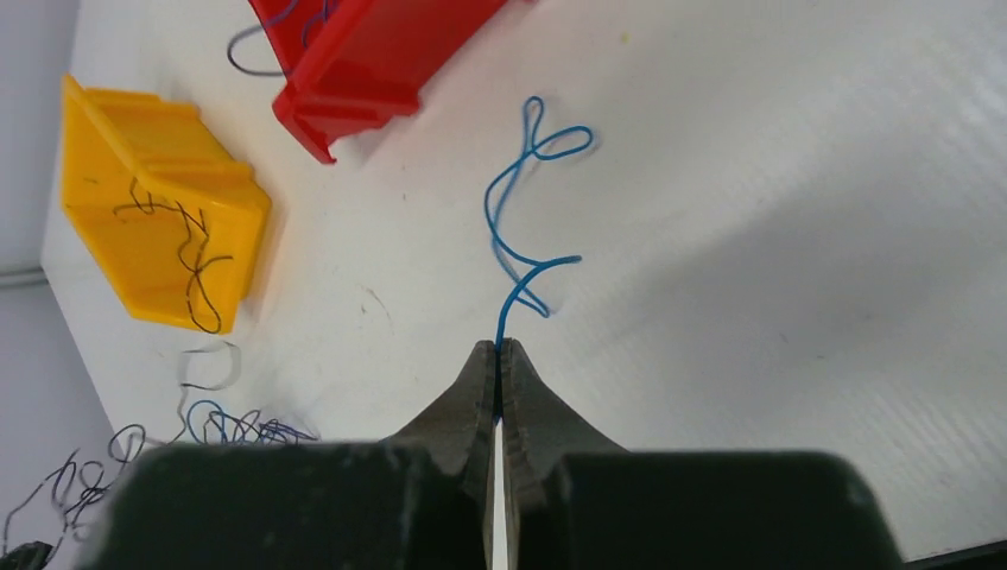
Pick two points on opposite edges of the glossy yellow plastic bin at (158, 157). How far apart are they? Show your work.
Physical span ~ 16.7 cm
Edges: (130, 313), (175, 104)
Span in pixels = sqrt((175 - 130)**2 + (313 - 104)**2) = 214 px
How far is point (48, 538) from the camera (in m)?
0.662
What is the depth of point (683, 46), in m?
0.200
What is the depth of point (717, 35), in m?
0.192
